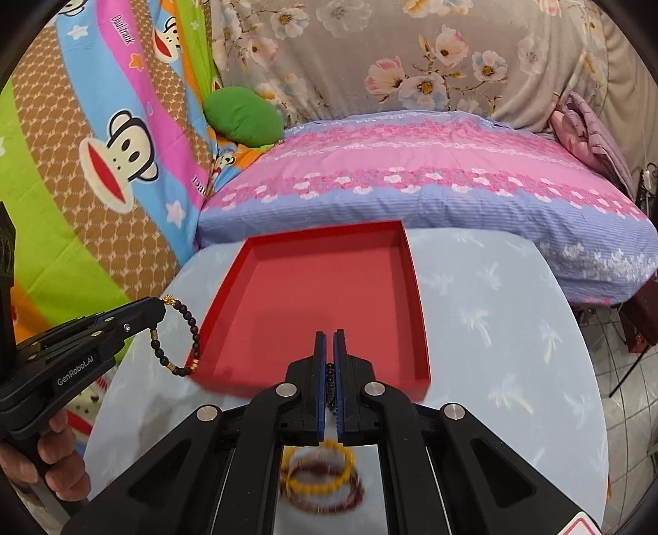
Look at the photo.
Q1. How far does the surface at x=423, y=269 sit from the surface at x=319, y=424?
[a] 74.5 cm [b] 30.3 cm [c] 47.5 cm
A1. [b] 30.3 cm

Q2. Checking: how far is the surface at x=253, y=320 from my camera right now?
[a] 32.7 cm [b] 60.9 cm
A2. [a] 32.7 cm

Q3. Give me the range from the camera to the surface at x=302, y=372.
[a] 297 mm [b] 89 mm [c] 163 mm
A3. [b] 89 mm

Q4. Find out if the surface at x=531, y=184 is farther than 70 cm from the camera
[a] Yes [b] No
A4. [b] No

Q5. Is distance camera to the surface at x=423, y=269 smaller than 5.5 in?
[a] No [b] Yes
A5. [a] No

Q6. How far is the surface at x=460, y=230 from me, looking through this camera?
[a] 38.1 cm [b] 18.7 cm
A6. [a] 38.1 cm

